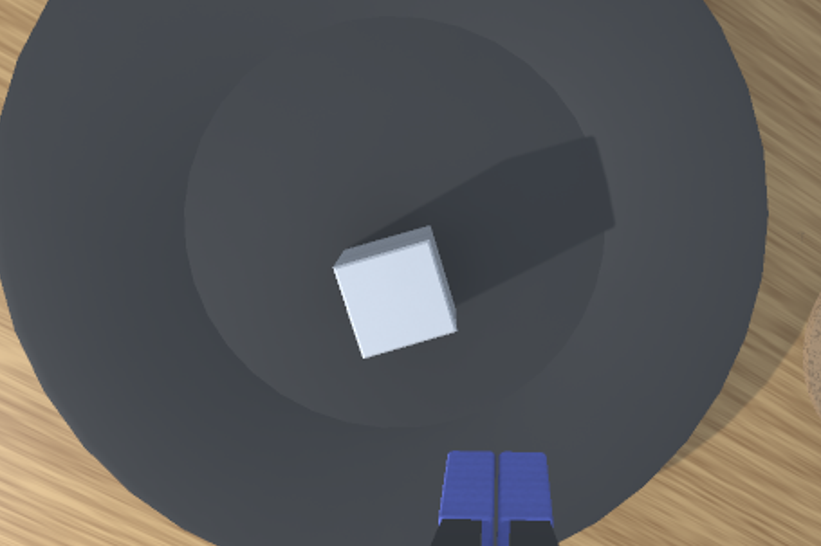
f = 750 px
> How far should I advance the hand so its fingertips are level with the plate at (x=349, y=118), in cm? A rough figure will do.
9
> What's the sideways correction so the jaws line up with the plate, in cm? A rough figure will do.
left: 4
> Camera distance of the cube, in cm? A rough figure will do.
20
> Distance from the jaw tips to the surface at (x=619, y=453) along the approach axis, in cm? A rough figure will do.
8
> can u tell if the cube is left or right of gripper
left
